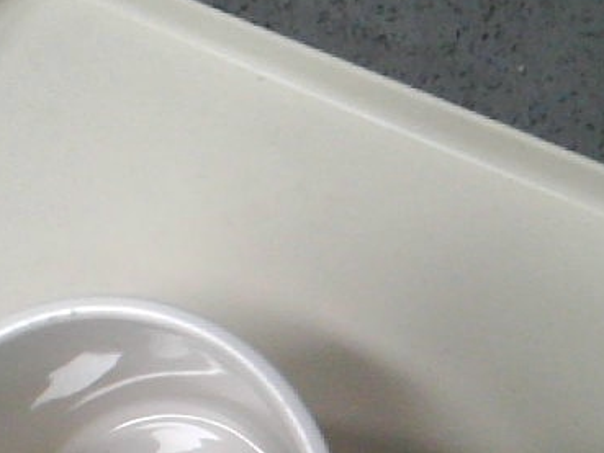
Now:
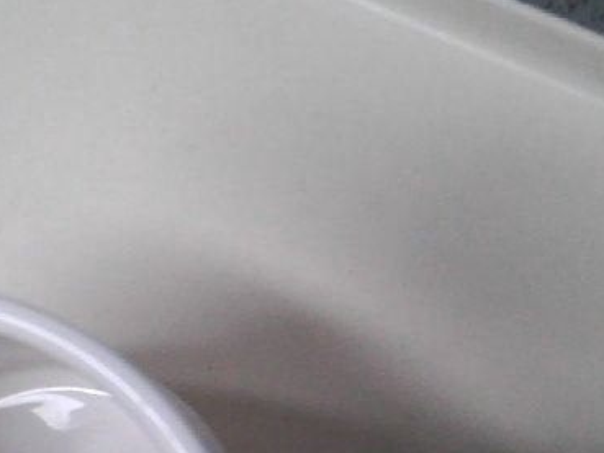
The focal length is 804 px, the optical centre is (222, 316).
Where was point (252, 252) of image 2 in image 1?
[276, 309]
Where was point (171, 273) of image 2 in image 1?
[209, 325]
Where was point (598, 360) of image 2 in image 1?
[558, 401]
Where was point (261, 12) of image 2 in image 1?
[286, 122]
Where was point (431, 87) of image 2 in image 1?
[421, 182]
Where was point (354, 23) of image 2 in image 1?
[360, 132]
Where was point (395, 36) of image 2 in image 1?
[393, 143]
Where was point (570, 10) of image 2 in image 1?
[532, 126]
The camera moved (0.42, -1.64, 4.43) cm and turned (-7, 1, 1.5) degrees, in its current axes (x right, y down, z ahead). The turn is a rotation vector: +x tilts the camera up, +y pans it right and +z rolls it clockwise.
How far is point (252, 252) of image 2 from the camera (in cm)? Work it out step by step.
In image 1: (276, 309)
Lens distortion: small
Without the rotation = (276, 309) rotated by (7, -1, -1.5) degrees = (261, 209)
Disparity in y = 209 - 252 = -43 px
Pixels from centre = 209 - 316 = -107 px
Depth = (focal length × move down - pixels from centre × move ahead) / disparity = (804 × (-1.64) - (-107) × 4.43) / (-43) = (-1318.56 - (-474.01)) / (-43) = -844.55 / (-43) = 19.6 cm
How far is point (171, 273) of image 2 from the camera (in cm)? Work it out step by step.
In image 1: (209, 325)
Lens distortion: small
Without the rotation = (209, 325) rotated by (7, -1, -1.5) degrees = (194, 227)
Disparity in y = 227 - 273 = -46 px
Pixels from centre = 227 - 316 = -89 px
Depth = (focal length × move down - pixels from centre × move ahead) / disparity = (804 × (-1.64) - (-89) × 4.43) / (-46) = (-1318.56 - (-394.27)) / (-46) = -924.29 / (-46) = 20.1 cm
